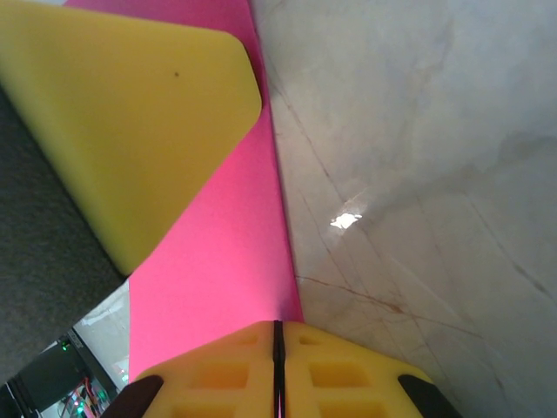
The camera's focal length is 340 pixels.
> Find the distance between point (306,264) and the camera. In millimetres, please. Tell me briefly.
Estimated at 77 mm.
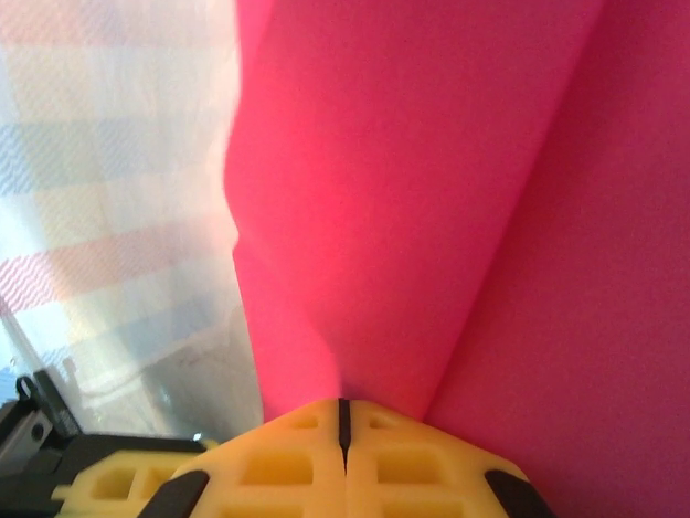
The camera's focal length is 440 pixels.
> Find the distance between point (400,372) and the camera. In millimetres, please. Tell me briefly.
Estimated at 77 mm.
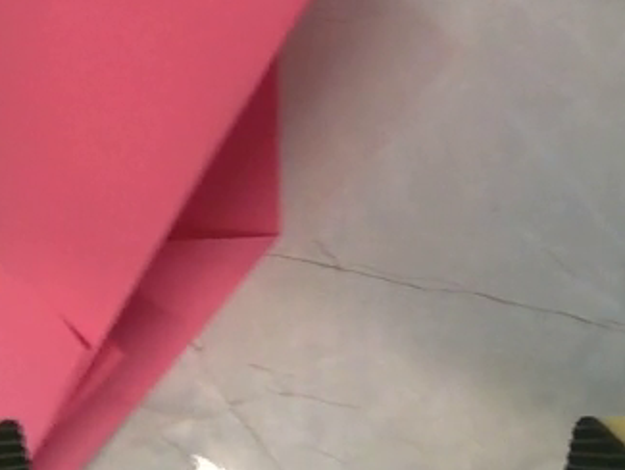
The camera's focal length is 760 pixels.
> Find the distance between point (554,160) and the camera. In millimetres, please. Tell me briefly.
Estimated at 143 mm.
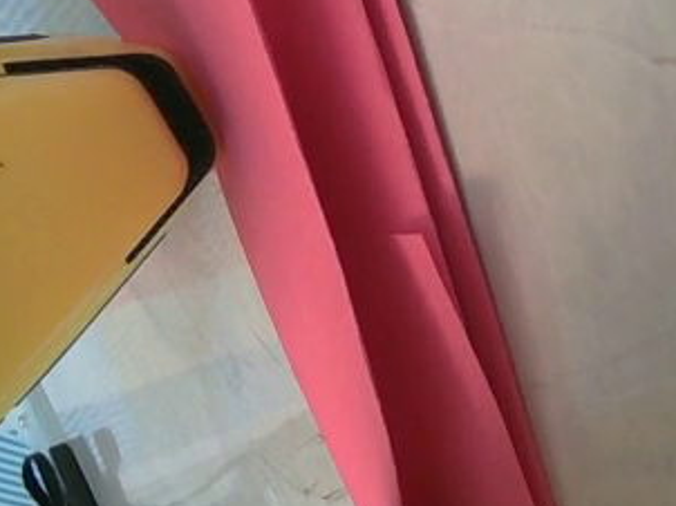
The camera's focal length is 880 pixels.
> Find the distance between point (155,493) and the camera. In millimetres, please. Tell me briefly.
Estimated at 271 mm.
